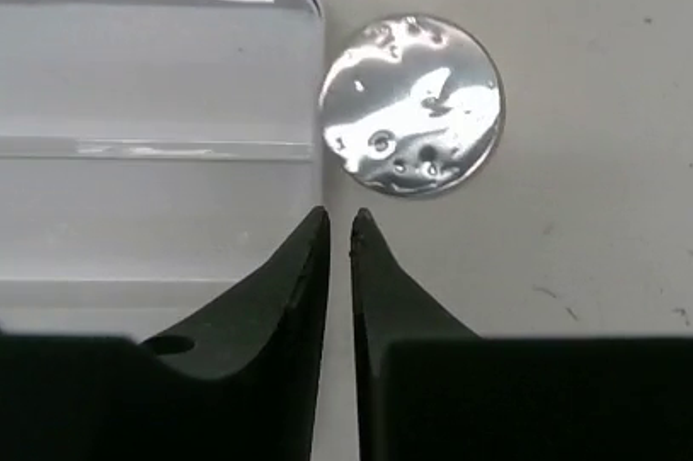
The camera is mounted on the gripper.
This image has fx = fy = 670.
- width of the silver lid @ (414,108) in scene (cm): 9.8
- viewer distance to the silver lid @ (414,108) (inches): 14.0
